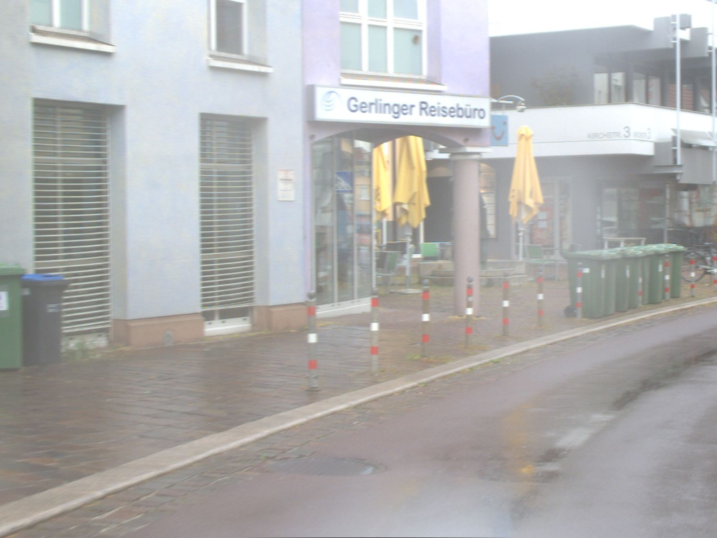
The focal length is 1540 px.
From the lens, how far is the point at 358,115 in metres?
21.7

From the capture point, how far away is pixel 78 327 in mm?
17072

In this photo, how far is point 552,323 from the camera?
22.4m

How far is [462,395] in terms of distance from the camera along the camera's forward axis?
46.7 ft

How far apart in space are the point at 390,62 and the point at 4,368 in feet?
31.4

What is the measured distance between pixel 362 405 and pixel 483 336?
599 cm

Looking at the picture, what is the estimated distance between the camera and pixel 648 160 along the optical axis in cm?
4378

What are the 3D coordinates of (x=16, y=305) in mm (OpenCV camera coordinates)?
(-3370, 356, 15145)

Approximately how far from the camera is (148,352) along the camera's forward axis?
17289mm

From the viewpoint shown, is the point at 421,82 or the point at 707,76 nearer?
the point at 421,82

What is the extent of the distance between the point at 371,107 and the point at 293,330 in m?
3.52

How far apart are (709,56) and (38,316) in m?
33.8

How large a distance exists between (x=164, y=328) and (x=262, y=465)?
833 cm

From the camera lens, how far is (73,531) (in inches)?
308

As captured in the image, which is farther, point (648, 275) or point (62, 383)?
point (648, 275)

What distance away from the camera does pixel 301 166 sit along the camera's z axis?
20688 mm

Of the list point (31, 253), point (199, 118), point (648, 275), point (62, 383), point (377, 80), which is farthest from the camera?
point (648, 275)

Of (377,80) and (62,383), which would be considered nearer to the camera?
(62,383)

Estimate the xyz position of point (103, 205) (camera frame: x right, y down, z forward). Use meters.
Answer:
(-3.00, -0.74, 18.06)

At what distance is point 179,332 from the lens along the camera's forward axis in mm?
18378

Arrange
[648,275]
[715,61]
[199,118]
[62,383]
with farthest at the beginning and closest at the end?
[715,61] → [648,275] → [199,118] → [62,383]

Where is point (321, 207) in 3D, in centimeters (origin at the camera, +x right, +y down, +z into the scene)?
(-52, -85, 2148)

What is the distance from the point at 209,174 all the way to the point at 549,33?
2791 centimetres
